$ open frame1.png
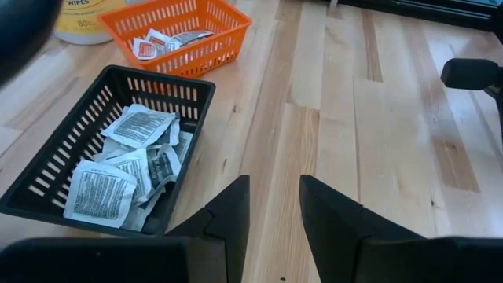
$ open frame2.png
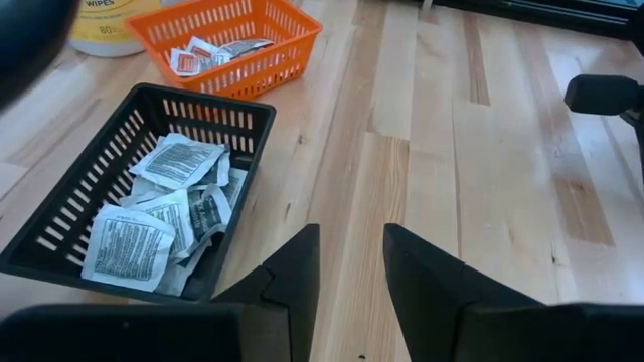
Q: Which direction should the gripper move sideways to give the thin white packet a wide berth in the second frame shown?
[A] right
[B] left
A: A
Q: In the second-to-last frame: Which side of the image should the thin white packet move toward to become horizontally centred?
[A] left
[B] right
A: B
